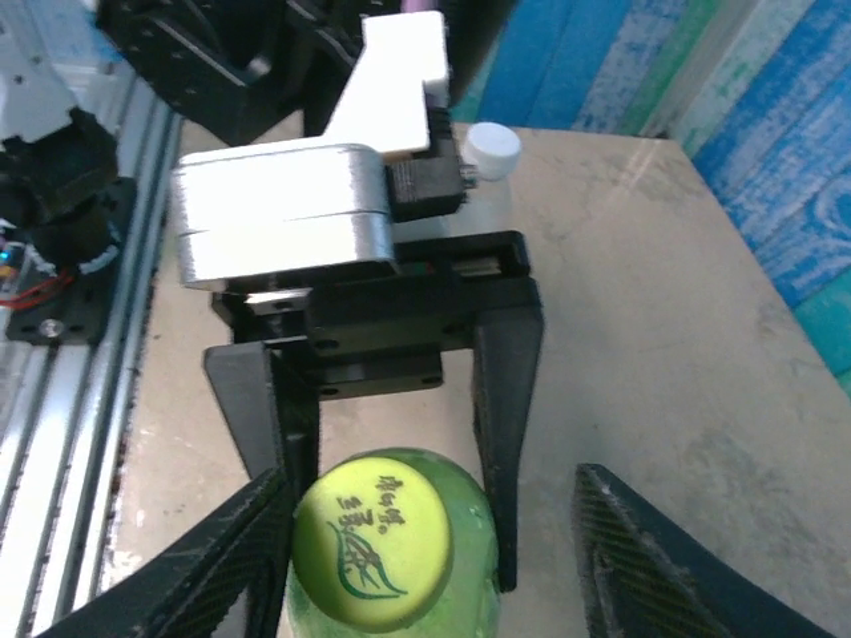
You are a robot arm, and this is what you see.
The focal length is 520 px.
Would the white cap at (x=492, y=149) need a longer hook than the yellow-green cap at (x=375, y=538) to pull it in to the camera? Yes.
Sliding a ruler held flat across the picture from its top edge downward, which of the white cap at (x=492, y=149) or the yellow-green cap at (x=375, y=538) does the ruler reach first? The white cap.
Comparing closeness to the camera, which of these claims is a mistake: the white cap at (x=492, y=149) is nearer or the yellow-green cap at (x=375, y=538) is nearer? The white cap is nearer.
